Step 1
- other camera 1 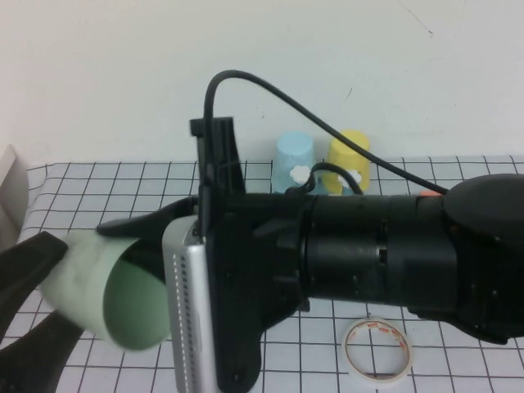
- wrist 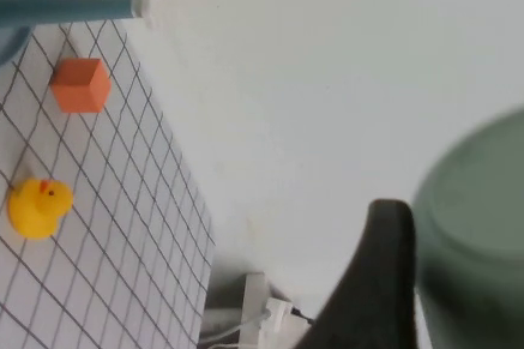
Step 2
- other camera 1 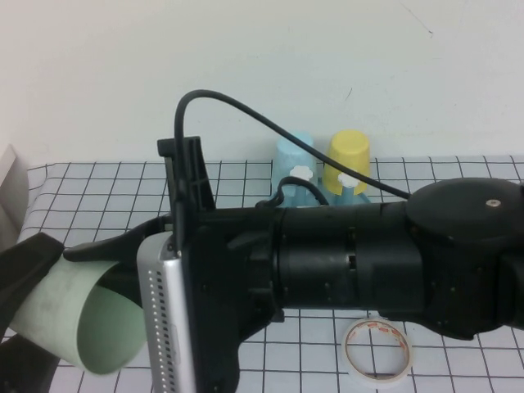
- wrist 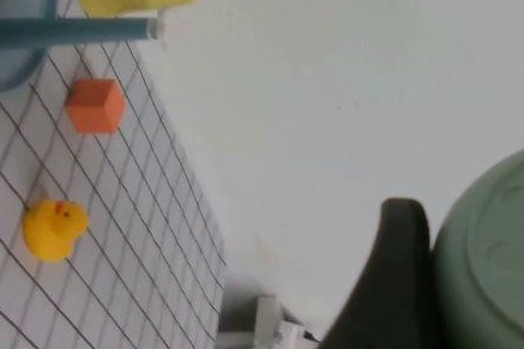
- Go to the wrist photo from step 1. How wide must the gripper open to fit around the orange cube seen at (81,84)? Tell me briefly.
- The orange cube seen at (81,84): about 5.4 centimeters.
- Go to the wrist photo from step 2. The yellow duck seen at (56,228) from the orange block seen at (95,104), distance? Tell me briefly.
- Best guess: 11.8 centimeters.
